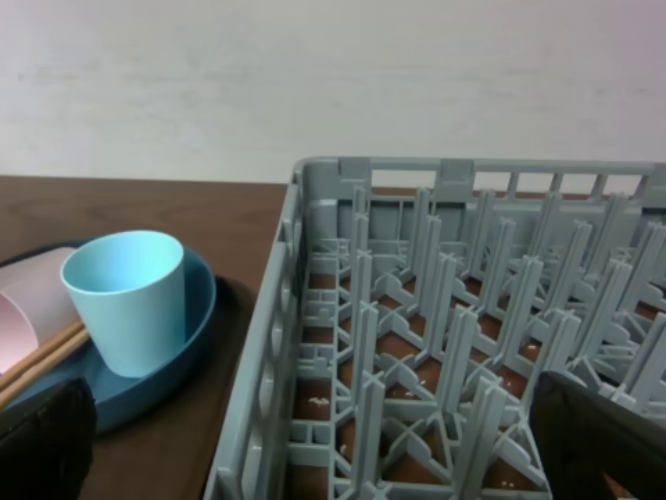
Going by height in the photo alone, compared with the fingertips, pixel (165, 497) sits lower.
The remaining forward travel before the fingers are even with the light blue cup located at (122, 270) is 0.208 metres.
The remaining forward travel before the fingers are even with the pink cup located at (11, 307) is 0.176 metres.
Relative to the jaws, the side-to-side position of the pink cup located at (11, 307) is 0.191 metres to the left.
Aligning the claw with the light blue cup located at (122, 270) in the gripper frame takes 0.128 metres to the left and 0.074 metres down.
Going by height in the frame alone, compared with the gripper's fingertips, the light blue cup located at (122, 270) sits higher.
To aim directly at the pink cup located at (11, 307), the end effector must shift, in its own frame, down.
